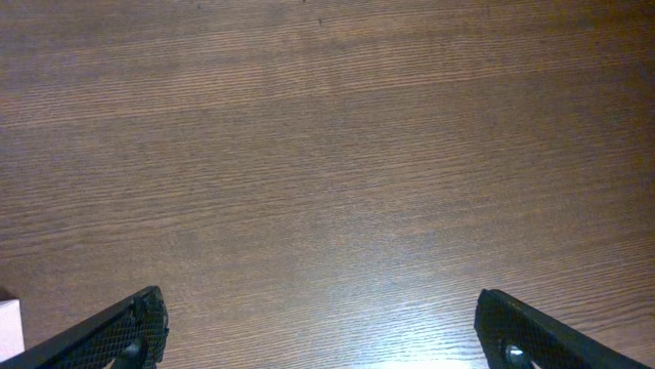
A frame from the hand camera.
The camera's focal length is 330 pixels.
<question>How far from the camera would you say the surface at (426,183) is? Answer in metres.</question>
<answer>The surface at (426,183) sits about 0.32 m away.</answer>
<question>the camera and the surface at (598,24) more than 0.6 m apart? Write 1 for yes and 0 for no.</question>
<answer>0</answer>
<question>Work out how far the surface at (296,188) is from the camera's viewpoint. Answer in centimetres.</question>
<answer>Somewhere near 30 cm.</answer>
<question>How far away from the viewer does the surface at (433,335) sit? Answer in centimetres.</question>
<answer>Depth: 31 cm.</answer>
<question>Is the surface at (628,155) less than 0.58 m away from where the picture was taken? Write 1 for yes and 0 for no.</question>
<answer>1</answer>
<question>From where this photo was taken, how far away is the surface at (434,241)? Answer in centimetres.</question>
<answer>About 32 cm from the camera.</answer>
